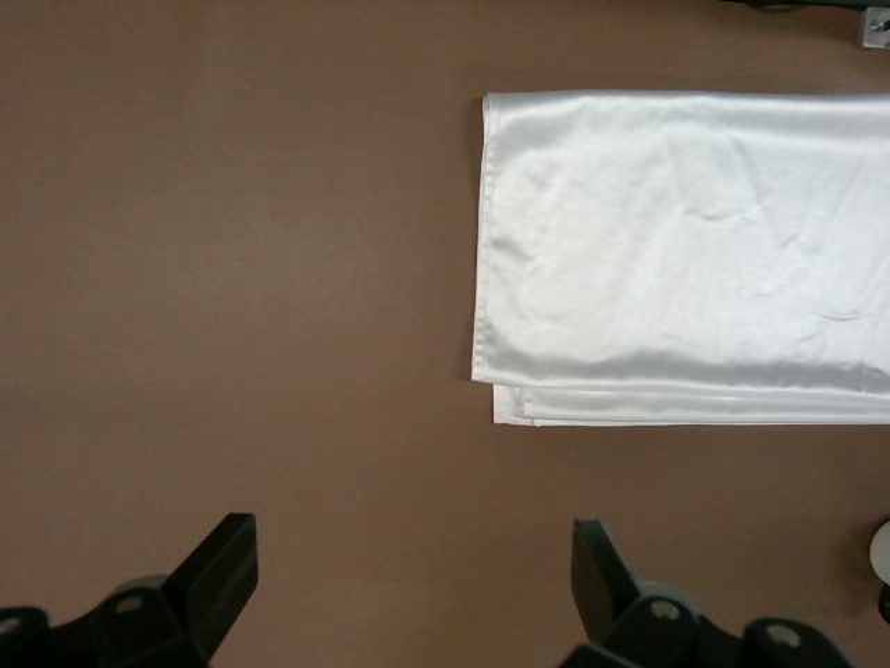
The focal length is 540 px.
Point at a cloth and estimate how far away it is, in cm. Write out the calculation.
Pixel: (684, 267)
Edge pixels: (681, 92), (681, 422)
Apparent size = 422 − 92 = 330 px
True size ≈ 35.7 cm
Depth = focal length × true size / apparent size = 540 × 35.7 / 330 = 58.4 cm
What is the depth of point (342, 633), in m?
0.624
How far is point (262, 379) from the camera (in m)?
0.602
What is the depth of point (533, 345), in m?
0.592
